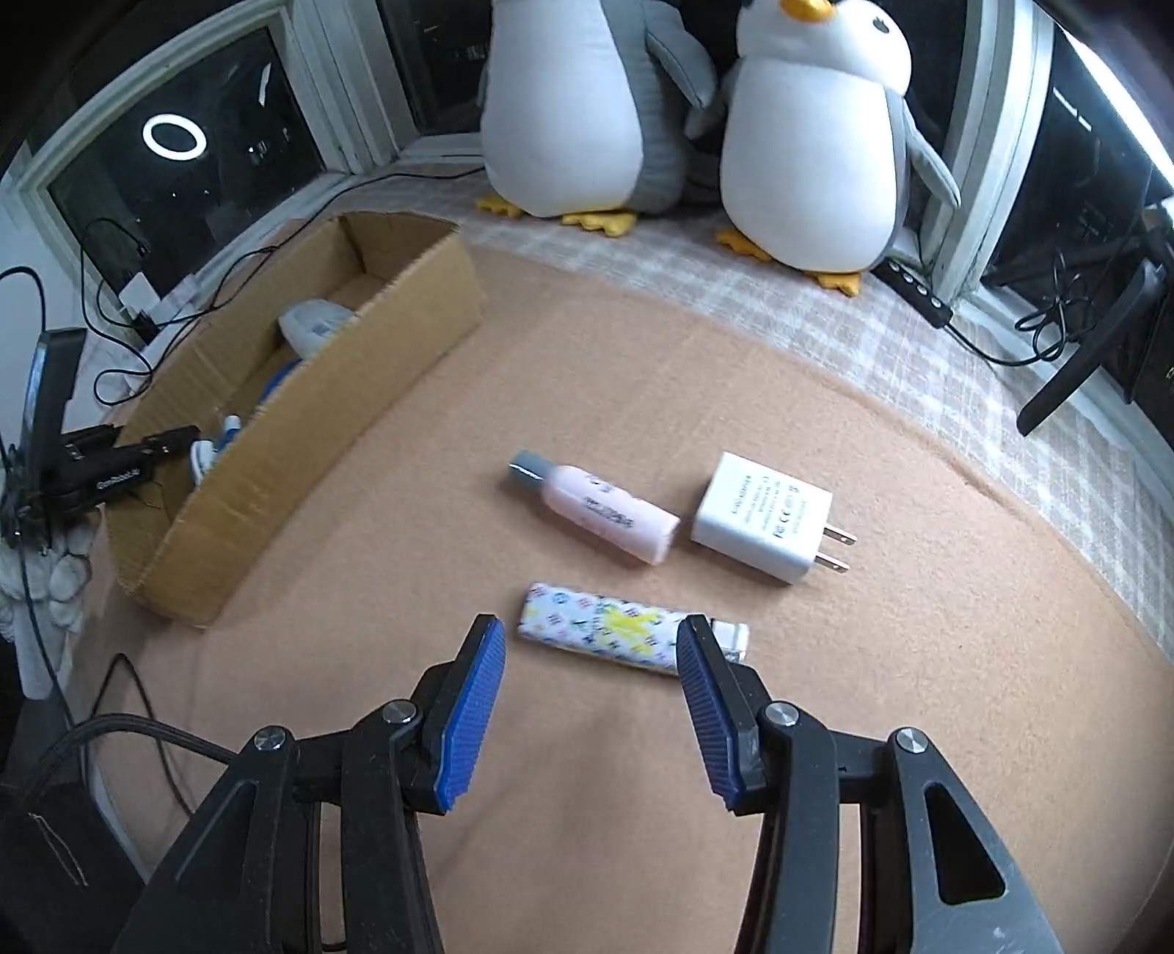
1. If this photo were placed immediately to the left of another photo, would the white power adapter be closer to the join than to this photo's outer edge?
[A] yes
[B] no
[A] yes
2. Of the white lotion tube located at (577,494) and the white power adapter, how many sit further right in the photo than the white power adapter: none or one?
[A] none
[B] one
[A] none
